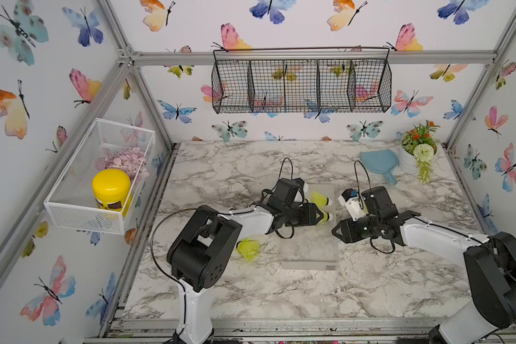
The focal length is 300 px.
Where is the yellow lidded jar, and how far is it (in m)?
(111, 187), 0.641 m
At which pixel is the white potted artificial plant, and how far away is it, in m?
(419, 145), 1.021 m
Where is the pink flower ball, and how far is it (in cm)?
(132, 161), 70.5 cm
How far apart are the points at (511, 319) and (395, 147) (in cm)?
86.1
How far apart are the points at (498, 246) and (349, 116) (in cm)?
75.6
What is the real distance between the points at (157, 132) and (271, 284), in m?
0.75
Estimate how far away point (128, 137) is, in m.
1.00
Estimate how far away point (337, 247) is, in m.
0.94
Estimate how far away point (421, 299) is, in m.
0.85
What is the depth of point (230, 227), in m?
0.54
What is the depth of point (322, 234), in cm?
98.2
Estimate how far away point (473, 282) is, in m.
0.48
